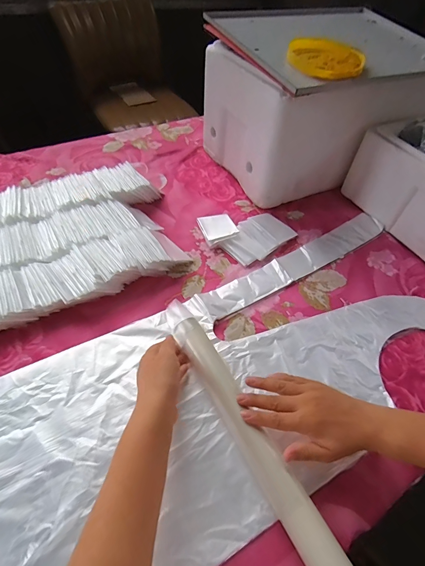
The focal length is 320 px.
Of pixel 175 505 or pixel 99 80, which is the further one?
pixel 99 80

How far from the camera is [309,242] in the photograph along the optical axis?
0.621m

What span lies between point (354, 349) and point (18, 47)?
160.2 centimetres

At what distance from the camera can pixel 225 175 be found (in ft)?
2.456

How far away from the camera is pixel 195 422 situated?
0.409 metres

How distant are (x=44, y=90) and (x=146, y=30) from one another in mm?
502

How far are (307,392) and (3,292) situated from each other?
0.447 meters

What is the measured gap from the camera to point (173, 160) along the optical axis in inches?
30.48

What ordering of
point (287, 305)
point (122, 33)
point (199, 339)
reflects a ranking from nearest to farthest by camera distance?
point (199, 339), point (287, 305), point (122, 33)

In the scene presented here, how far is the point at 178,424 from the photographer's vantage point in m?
0.408

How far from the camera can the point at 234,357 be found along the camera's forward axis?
0.468m

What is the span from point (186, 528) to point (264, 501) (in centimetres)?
9.0

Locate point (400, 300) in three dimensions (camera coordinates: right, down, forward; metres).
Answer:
(0.321, 0.030, 0.544)

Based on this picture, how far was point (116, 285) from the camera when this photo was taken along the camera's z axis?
50.6 centimetres

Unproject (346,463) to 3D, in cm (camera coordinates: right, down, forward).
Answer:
(16.1, 21.7, 38.1)

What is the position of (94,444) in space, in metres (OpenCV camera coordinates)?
(-0.142, 0.195, 0.384)

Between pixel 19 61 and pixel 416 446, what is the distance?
5.669 ft

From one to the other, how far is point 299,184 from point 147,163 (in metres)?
0.361

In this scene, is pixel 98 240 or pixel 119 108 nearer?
pixel 98 240

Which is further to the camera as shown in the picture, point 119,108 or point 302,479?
point 119,108

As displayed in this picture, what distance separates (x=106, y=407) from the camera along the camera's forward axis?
0.414 meters

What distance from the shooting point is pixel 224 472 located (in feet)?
1.232

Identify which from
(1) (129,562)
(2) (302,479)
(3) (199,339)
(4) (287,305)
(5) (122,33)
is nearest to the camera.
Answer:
(1) (129,562)
